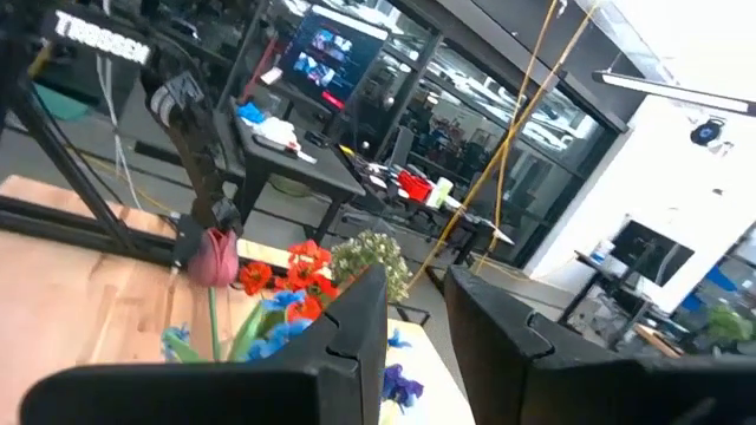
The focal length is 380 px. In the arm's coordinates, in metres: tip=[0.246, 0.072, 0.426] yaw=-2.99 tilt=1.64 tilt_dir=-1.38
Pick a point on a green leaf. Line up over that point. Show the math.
Green leaf: at (184, 353)
Spot straight below the gripper: below the image
Offset right in the image ≈ -0.086 m
Offset up in the image ≈ 0.150 m
Image right, in the arm's axes = (cos(yaw), sin(yaw)) = (cos(-2.99), sin(-2.99)) = (-0.989, -0.151)
Image up, in the arm's axes = (-sin(yaw), cos(yaw)) = (0.151, -0.989)
Move = offset right · image right + offset up · image up = -0.086 · (-0.989, -0.151) + 0.150 · (0.151, -0.989) = (0.108, -0.135) m
New position = tip + move = (0.246, 0.072) + (0.108, -0.135) = (0.354, -0.063) m
Length of the move = √(0.108² + (-0.135)²) = 0.173 m
Lined up before moving (within 0.02 m)? 0.173 ≥ 0.02, so no
